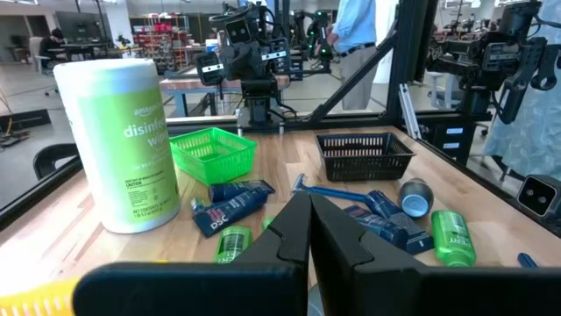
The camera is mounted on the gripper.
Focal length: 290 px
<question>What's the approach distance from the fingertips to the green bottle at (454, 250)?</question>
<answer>161 millimetres</answer>
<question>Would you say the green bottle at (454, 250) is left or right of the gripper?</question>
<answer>Right</answer>
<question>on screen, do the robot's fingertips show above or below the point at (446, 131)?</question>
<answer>Below</answer>
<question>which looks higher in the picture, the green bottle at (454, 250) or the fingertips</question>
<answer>The fingertips</answer>
